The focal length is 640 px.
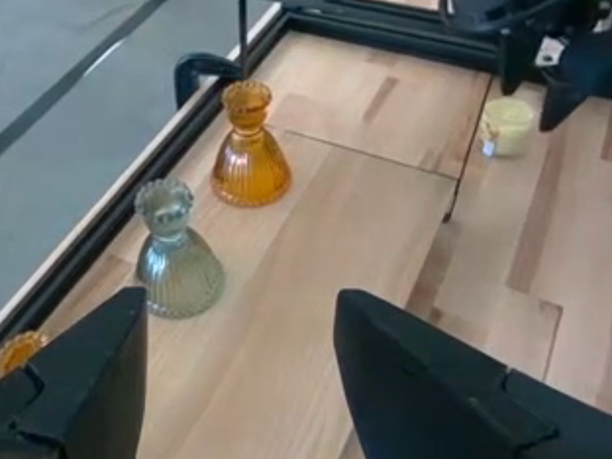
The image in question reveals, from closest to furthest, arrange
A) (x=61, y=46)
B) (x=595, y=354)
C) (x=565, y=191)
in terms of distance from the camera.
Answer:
(x=595, y=354) < (x=565, y=191) < (x=61, y=46)

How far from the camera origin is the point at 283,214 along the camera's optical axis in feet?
1.726

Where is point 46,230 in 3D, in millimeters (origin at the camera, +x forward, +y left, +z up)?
(1650, 711, -5)

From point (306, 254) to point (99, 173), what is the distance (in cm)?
144.4

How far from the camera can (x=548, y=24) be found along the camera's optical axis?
51.4cm

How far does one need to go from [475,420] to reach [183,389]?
0.375 m

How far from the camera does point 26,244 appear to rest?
161.7cm

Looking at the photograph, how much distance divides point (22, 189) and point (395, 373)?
187.3 cm

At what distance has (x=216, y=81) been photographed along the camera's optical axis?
68.8 cm

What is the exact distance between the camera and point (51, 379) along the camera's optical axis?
68mm

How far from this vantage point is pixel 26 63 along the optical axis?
85.07 inches

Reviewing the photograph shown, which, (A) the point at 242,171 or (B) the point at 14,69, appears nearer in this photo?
(A) the point at 242,171

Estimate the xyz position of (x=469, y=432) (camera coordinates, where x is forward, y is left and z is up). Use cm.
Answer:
(7.1, -1.6, -2.1)

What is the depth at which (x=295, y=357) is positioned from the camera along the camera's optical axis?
0.441m

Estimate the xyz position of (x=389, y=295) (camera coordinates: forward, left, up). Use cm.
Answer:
(47.9, -5.7, -4.7)

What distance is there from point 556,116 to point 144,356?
545 millimetres

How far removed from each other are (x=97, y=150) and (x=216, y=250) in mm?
1498

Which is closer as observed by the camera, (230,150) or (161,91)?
(230,150)

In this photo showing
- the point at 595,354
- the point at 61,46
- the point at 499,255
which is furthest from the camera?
the point at 61,46

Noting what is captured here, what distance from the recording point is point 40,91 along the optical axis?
2056 mm

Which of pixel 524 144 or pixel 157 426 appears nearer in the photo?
pixel 157 426

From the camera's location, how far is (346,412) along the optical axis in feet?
1.370

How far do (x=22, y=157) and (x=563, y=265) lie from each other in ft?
5.561
